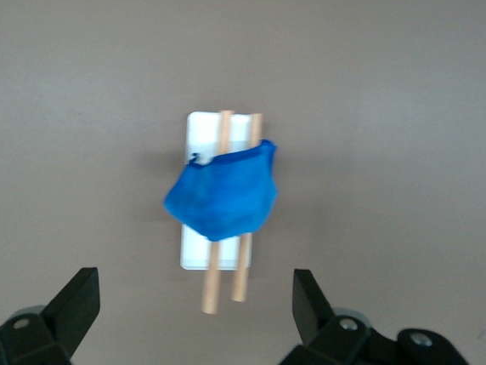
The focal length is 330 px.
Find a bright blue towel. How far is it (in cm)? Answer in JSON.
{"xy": [224, 196], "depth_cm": 37.9}
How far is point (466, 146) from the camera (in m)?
0.56
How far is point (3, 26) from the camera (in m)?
0.46
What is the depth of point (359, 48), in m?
0.52
